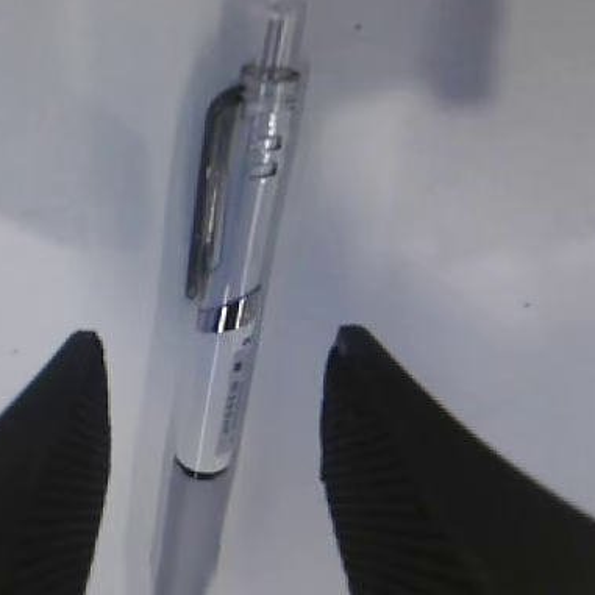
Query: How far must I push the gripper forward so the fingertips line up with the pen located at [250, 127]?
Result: roughly 31 millimeters
